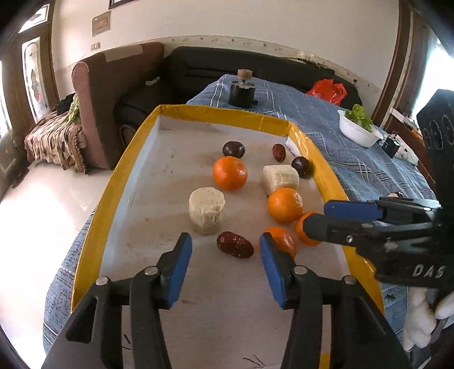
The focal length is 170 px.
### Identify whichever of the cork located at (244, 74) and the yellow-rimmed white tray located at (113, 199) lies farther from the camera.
The cork is farther.

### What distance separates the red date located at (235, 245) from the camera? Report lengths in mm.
Depth: 133mm.

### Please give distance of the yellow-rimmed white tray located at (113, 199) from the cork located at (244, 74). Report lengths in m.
0.368m

